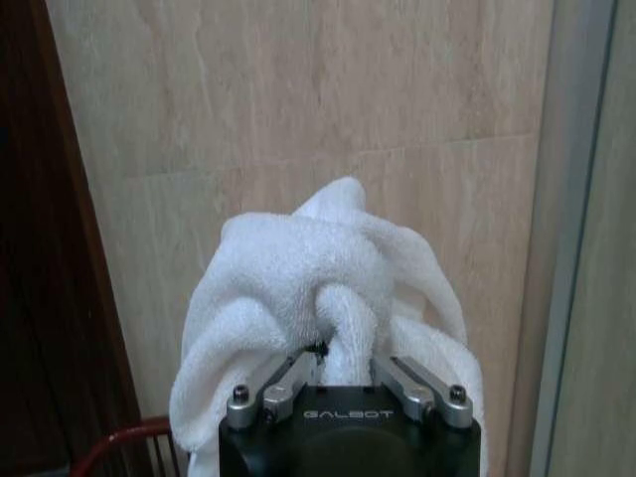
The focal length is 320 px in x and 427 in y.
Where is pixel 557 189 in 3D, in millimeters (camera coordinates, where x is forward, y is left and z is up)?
(354, -263, 48)

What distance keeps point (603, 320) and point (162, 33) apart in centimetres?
51.6

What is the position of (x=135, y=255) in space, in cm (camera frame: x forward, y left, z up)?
(35.0, 20.3, -0.8)

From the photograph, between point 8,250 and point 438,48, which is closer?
point 438,48

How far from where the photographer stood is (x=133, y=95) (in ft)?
1.009

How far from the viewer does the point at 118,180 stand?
328mm

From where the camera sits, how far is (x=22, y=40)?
276 millimetres

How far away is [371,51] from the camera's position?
30.9 centimetres

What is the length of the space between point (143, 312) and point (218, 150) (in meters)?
0.170

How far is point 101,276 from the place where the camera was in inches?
13.63

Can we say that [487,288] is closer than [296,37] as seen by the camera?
No

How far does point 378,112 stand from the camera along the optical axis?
32.4 cm

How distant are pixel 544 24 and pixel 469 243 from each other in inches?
6.98

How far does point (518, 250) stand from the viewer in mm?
371

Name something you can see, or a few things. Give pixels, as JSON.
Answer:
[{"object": "white towel", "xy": [318, 287]}]

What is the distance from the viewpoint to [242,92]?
1.024 ft

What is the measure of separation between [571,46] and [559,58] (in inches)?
0.51
